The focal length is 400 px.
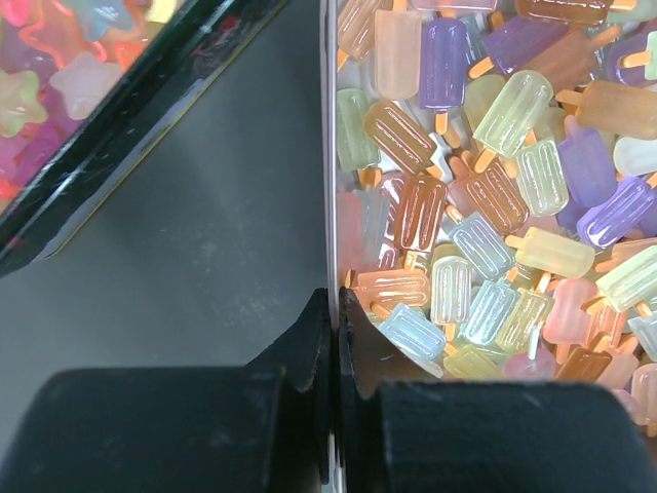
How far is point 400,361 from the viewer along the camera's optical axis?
3.37 inches

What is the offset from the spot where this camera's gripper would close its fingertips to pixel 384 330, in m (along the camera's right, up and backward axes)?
(0.018, -0.013, -0.005)

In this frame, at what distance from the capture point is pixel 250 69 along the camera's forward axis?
0.14 meters

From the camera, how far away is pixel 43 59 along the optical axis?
0.394 feet

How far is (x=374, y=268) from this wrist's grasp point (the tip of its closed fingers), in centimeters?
1.8

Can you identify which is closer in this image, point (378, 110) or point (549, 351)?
point (378, 110)

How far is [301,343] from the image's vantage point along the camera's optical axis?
0.09m

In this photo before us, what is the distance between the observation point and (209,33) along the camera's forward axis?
101mm

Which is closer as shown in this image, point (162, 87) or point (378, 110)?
point (162, 87)

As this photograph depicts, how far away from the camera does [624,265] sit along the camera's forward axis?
6.09 inches

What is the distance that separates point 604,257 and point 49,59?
0.20 meters

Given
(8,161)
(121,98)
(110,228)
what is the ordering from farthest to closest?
(110,228) > (8,161) > (121,98)

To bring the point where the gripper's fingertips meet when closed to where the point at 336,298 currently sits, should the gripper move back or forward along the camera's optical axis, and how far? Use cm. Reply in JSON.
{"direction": "back", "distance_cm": 2.2}

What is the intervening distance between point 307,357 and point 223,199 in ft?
0.28

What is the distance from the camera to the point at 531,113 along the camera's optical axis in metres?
0.14

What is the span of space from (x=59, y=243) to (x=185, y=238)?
4.5cm

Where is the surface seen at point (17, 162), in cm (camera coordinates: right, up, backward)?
(-10.1, 2.7, -12.6)

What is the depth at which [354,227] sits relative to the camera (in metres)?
0.15

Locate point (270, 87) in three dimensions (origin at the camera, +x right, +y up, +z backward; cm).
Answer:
(-2.2, 5.5, -13.9)

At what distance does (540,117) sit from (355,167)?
0.224ft

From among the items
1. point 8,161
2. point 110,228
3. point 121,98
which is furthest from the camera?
point 110,228

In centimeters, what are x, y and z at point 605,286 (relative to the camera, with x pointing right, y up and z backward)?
(10.7, -1.5, -15.6)

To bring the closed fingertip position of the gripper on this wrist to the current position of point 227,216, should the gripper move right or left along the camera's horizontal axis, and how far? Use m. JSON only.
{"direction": "left", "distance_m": 0.041}

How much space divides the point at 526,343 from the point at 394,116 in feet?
0.34

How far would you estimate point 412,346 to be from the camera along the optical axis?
15.6cm

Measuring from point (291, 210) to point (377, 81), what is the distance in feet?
0.18

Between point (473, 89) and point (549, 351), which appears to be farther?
point (549, 351)
